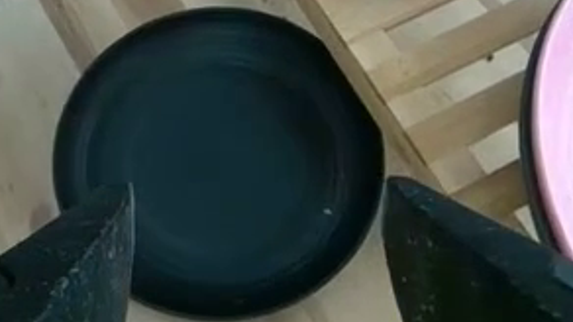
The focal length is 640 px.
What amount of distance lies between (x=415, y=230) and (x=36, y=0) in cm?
41.8

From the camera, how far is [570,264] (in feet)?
0.266

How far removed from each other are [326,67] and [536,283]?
350mm

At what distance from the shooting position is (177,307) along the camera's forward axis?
35.9 cm

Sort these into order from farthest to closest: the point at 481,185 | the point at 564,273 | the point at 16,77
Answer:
the point at 16,77 → the point at 481,185 → the point at 564,273

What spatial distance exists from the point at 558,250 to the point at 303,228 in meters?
0.206

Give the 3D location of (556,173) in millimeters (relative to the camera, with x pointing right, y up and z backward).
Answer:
(80, -3, -205)

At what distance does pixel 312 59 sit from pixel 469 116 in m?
0.190

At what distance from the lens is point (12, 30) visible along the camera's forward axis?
43.0 cm

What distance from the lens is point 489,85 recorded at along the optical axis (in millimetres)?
267

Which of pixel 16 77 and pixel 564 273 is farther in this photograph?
pixel 16 77

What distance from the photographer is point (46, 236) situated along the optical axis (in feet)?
0.258

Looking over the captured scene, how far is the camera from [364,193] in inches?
15.68

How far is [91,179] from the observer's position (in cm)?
38.6

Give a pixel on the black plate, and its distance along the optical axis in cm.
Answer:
[218, 158], 40.4 cm

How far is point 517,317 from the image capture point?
7.3cm

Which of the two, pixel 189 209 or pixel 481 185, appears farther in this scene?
pixel 189 209

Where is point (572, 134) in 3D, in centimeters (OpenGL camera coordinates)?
(9.1, 0.9, -22.0)
